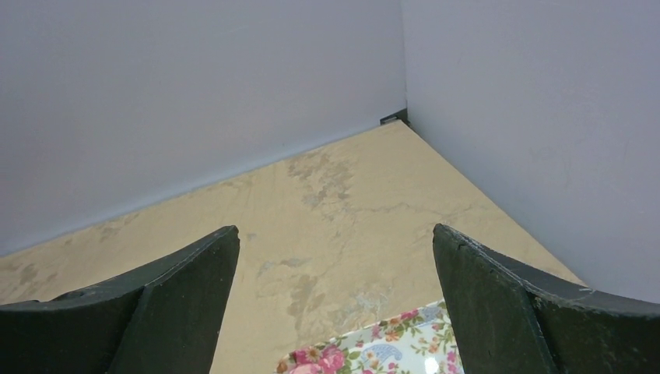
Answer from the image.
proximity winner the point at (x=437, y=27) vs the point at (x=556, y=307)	The point at (x=556, y=307)
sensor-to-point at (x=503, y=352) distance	82 mm
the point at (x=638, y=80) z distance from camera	268 mm
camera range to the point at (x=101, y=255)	542 mm
